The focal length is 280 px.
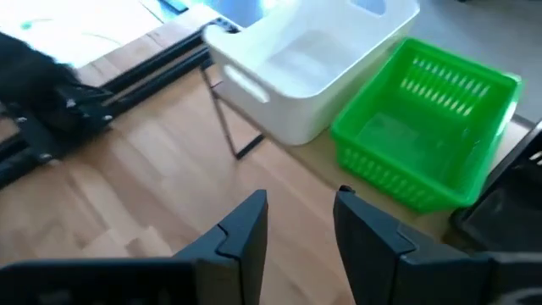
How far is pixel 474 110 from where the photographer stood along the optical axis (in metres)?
0.29

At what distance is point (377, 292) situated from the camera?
0.229 ft

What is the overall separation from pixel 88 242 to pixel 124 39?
0.48 metres

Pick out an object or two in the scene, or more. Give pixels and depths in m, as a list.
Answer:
- green basket (424, 119): 0.307 m
- white basket (306, 58): 0.367 m

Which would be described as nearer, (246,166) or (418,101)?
(418,101)

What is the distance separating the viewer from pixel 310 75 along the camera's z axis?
34.9cm

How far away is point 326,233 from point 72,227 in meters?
0.37

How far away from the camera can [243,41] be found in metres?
0.33

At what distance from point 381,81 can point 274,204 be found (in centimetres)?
22.9

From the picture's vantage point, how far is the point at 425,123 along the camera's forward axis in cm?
30.4

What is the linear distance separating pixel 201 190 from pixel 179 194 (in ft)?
0.11

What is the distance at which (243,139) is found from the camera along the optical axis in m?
0.48

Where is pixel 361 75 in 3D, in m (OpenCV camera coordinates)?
(0.085, -0.077, 0.273)

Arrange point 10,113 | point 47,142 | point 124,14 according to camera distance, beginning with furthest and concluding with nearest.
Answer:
point 124,14
point 47,142
point 10,113

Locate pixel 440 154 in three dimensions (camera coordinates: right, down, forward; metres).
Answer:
(0.169, 0.001, 0.280)

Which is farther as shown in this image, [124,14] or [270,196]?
[124,14]

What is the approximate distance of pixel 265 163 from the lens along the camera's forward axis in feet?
1.49

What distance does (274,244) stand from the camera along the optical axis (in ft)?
1.25
